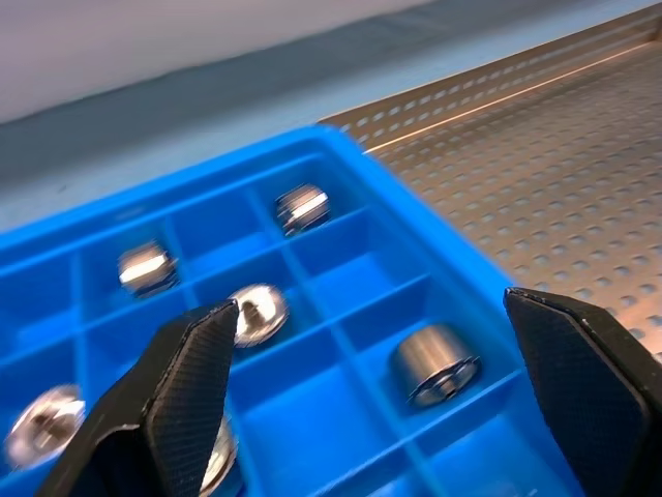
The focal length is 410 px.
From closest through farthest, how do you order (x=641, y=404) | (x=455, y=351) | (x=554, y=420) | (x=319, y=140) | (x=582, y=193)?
(x=641, y=404) < (x=554, y=420) < (x=455, y=351) < (x=319, y=140) < (x=582, y=193)

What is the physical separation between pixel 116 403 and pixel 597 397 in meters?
0.08

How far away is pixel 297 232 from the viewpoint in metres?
0.24

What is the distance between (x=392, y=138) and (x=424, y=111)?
0.05 meters

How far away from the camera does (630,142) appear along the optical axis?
0.41 meters

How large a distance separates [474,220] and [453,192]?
0.04 meters

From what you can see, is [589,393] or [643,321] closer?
[589,393]

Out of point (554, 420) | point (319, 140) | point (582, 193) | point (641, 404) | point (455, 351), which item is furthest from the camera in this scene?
point (582, 193)

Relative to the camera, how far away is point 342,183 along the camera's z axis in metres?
0.23

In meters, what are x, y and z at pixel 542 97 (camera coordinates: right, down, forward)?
(0.251, -0.184, 0.485)

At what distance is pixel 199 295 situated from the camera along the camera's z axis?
0.653 feet

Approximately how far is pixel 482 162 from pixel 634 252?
16.0 cm

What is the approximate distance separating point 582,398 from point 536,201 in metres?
0.33

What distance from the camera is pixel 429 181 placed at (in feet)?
1.30

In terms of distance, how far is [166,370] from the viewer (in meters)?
0.07

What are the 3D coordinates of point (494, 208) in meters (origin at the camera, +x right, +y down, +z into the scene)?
(0.144, -0.038, 0.361)

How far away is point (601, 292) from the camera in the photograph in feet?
0.94

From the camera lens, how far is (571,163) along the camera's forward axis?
39.8 cm

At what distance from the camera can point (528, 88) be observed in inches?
19.79

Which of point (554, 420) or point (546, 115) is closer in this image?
point (554, 420)

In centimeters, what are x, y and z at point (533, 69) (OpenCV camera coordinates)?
(24.7, -22.3, 49.8)

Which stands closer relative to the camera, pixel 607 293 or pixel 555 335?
pixel 555 335

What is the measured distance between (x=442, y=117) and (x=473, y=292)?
362mm
